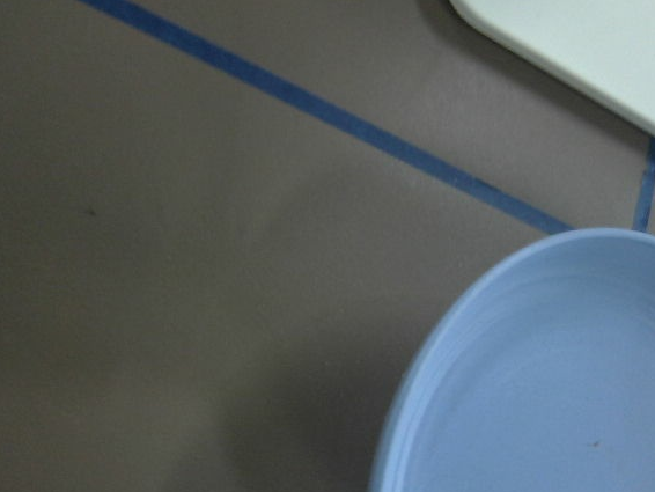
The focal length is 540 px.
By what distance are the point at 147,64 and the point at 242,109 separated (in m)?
0.04

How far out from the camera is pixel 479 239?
258mm

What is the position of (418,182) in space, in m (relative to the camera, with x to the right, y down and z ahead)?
(0.042, -0.030, 0.252)

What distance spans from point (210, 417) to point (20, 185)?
0.367ft

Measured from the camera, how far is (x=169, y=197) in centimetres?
21.5

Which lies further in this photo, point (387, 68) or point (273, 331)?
point (387, 68)

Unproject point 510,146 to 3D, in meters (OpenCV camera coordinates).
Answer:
(0.092, -0.050, 0.272)

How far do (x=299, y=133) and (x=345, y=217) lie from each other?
0.04 metres

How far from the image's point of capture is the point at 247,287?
0.22 meters

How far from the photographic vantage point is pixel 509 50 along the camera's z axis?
0.28 m

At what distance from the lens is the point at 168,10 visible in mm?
225

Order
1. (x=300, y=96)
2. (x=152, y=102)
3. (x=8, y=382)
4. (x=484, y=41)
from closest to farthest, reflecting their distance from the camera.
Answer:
(x=8, y=382) → (x=152, y=102) → (x=300, y=96) → (x=484, y=41)

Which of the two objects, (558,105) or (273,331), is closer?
(273,331)

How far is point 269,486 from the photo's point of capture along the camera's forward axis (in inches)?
8.31

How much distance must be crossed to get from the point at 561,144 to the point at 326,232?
14.0 cm

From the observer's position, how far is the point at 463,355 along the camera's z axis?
18.3 centimetres

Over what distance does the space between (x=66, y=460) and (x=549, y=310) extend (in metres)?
0.18

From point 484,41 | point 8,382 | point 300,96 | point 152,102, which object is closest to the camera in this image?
point 8,382

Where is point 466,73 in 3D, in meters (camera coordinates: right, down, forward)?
(0.069, -0.085, 0.269)

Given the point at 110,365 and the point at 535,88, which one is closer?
the point at 110,365

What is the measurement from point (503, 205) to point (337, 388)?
122 millimetres

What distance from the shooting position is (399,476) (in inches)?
6.74

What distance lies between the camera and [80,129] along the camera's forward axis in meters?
0.21
